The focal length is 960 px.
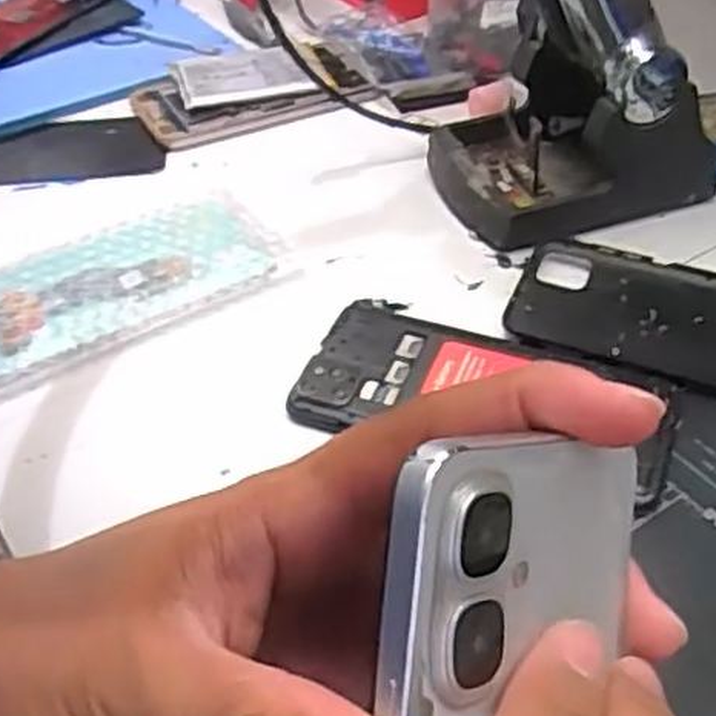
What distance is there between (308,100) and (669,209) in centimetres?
23.1

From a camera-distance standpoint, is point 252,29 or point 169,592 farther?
point 252,29

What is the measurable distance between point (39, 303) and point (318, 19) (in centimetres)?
34.6

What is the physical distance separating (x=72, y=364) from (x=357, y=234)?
165 mm

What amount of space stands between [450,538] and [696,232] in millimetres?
395

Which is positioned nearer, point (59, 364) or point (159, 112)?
point (59, 364)

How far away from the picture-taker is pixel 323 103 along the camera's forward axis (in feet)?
1.961

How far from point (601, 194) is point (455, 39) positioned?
0.215 meters

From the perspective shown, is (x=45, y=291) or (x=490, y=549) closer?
(x=490, y=549)

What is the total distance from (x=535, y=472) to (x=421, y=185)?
0.381 metres

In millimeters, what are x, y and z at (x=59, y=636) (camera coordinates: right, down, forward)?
(-62, 58, 200)

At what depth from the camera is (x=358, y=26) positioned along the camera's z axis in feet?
2.175

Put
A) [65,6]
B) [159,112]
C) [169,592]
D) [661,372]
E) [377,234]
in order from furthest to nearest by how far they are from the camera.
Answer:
[65,6], [159,112], [377,234], [661,372], [169,592]

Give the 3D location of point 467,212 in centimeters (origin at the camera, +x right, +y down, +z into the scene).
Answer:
(5.7, -7.6, 49.7)

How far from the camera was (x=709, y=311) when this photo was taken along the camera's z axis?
44.9 cm

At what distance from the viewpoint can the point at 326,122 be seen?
1.934ft

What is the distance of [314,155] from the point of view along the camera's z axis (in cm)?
56.2

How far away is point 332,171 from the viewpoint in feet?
1.817

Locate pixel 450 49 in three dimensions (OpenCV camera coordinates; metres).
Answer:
(0.063, -0.208, 0.643)

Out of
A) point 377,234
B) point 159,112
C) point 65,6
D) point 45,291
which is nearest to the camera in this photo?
point 45,291

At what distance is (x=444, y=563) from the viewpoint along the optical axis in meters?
0.167

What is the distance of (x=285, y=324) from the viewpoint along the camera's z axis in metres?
0.483

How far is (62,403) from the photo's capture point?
430mm
